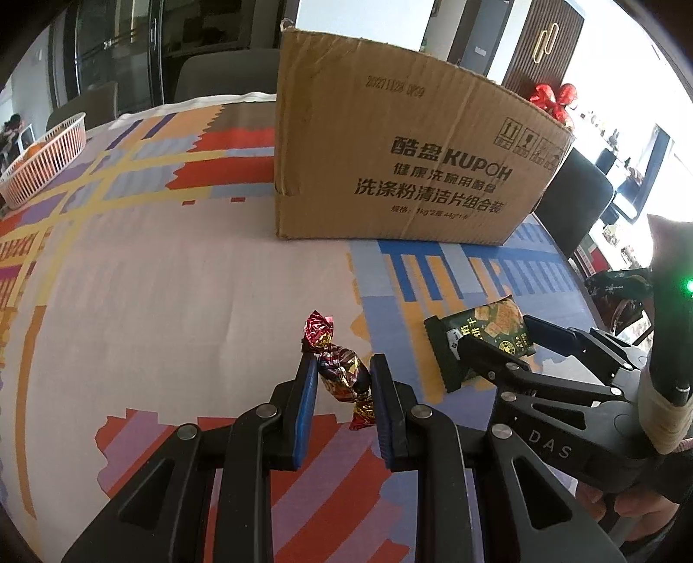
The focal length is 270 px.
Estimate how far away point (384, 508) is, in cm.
10.8
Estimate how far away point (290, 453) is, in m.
0.06
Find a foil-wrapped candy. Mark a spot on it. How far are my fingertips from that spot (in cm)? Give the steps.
Where the fingertips would meet: at (342, 363), depth ≈ 13.1 cm
Foil-wrapped candy: at (345, 376), depth ≈ 10.7 cm
Ahead = object depth − fingertip depth = 10.7 − 13.1 = -2.4 cm
Right of the fingertips ≈ 0.1 cm
Down from the fingertips ≈ -0.1 cm
Total distance = √(ahead² + right² + down²) = √((-2.4)² + 0.1² + (-0.1)²) = 2.4 cm
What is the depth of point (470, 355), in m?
0.14
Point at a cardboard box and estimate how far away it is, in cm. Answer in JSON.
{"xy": [395, 143], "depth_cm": 13.7}
